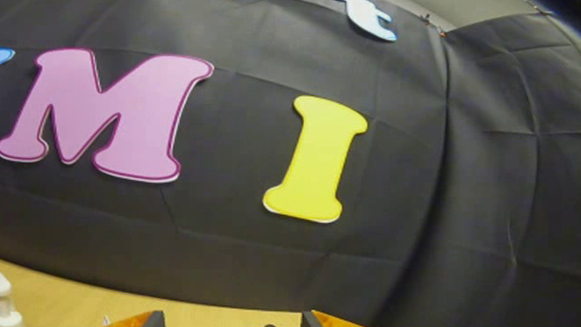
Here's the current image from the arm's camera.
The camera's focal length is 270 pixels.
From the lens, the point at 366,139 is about 0.583 metres away.
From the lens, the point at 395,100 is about 0.617 metres away.
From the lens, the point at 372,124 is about 0.588 metres away.
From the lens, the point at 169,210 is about 0.449 metres away.
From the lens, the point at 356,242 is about 0.594 metres away.
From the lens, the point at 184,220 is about 0.460 metres away.
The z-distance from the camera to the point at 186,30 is 0.443 metres.
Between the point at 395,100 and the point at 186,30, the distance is 0.495 metres.
